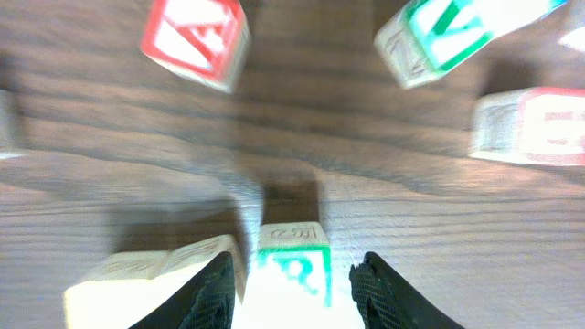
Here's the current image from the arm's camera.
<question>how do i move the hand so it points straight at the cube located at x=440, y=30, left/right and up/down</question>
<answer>Move the gripper 0.057 m right and 0.069 m up.</answer>
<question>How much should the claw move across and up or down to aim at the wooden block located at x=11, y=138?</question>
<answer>About 0.127 m left and 0.025 m up.</answer>
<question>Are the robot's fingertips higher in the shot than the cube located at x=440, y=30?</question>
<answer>No.</answer>
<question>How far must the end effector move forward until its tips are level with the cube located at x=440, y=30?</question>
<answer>About 0.054 m, forward only.</answer>
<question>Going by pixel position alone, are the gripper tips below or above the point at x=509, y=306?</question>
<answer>The gripper tips appear above the point at x=509, y=306 in the photo.</answer>
